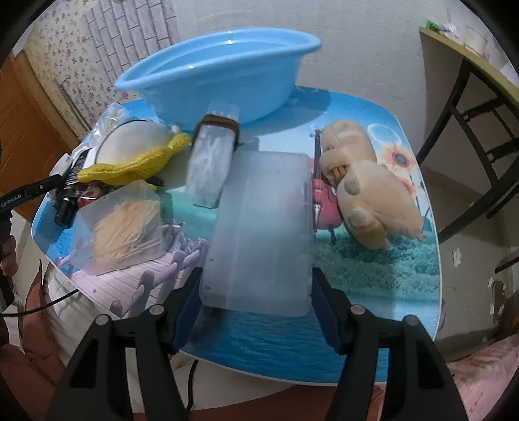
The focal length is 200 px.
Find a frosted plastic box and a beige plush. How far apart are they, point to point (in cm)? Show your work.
Frosted plastic box: at (263, 233), depth: about 11.5 cm
Beige plush: at (367, 194), depth: about 10.7 cm
Offset in the image plane: about 6.7 cm
Depth offset = 11.5 - 10.7 = 0.8 cm
Total distance = sqrt(offset in the image plane^2 + depth offset^2) = sqrt(6.7^2 + 0.8^2) = 6.7 cm
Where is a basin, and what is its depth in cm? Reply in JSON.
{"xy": [211, 71], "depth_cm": 12.1}
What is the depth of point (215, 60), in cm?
10.7
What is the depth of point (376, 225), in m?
0.105
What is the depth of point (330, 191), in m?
0.159
